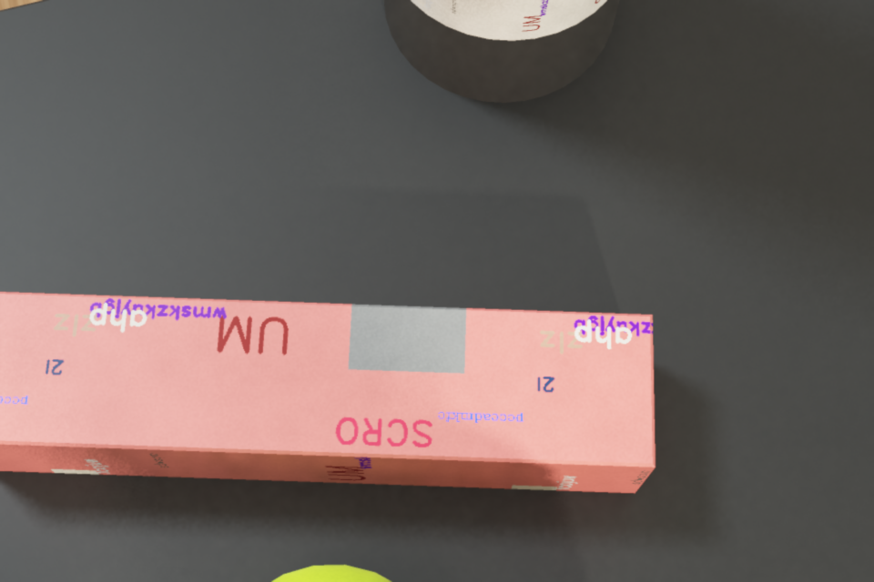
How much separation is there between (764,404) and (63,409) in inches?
7.88

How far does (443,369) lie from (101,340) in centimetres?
9.3

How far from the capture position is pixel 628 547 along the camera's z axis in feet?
1.292

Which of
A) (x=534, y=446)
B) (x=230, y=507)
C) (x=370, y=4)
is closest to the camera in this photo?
(x=534, y=446)

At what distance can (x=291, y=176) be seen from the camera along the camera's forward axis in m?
0.430

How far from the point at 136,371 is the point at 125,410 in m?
0.011

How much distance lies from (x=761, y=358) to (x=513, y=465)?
9.3cm

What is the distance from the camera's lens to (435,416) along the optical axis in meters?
0.367

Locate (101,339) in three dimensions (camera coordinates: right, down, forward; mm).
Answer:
(-91, 13, 372)

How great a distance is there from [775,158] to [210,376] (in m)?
0.190

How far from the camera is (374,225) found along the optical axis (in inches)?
16.73

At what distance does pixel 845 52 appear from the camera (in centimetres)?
44.7

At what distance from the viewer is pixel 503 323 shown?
0.375 metres

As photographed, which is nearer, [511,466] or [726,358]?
[511,466]

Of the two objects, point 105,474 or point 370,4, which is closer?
point 105,474

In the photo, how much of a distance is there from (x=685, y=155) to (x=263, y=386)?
0.156m

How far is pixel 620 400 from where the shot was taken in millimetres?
369

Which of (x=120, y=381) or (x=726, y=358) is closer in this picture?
(x=120, y=381)

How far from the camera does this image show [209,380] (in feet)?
1.211

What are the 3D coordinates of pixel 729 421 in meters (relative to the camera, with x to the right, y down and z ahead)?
(0.086, 0.038, 0.406)

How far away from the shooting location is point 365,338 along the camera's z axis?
0.373 metres

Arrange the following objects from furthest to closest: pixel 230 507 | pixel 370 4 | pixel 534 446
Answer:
1. pixel 370 4
2. pixel 230 507
3. pixel 534 446

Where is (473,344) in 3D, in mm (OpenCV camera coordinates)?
(10, 14, 373)
